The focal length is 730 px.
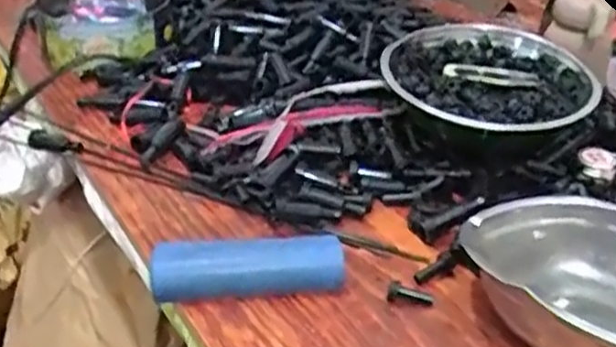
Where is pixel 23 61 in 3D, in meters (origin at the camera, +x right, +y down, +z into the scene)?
(-0.419, -0.164, 1.057)

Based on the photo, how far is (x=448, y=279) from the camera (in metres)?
0.640

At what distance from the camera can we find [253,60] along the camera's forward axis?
933 mm

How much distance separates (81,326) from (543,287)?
0.633 metres

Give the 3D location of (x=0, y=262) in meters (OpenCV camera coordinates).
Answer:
(-0.504, 0.145, 1.177)

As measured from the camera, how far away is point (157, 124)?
82.6 centimetres

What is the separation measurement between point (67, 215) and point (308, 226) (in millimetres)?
514

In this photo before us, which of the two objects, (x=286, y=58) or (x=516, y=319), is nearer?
(x=516, y=319)

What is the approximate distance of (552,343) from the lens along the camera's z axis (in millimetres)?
543

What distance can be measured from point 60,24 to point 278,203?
50.8 cm

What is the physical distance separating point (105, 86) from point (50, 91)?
0.226 ft

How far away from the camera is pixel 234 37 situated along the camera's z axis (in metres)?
0.949

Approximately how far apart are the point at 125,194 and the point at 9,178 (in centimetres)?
25.0

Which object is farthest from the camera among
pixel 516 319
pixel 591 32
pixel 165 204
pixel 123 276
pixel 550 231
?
pixel 123 276

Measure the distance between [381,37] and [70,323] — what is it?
574 mm

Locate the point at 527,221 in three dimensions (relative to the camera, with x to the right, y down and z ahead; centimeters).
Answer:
(18.9, 4.1, 62.8)

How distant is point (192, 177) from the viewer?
0.751 metres

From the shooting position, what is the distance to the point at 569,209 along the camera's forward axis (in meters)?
0.629

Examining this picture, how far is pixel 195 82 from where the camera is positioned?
90.2cm

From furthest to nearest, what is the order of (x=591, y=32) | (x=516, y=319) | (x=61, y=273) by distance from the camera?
1. (x=61, y=273)
2. (x=591, y=32)
3. (x=516, y=319)

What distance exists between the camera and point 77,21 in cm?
100.2

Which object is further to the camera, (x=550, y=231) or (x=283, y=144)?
(x=283, y=144)

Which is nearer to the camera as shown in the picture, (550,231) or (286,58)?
(550,231)
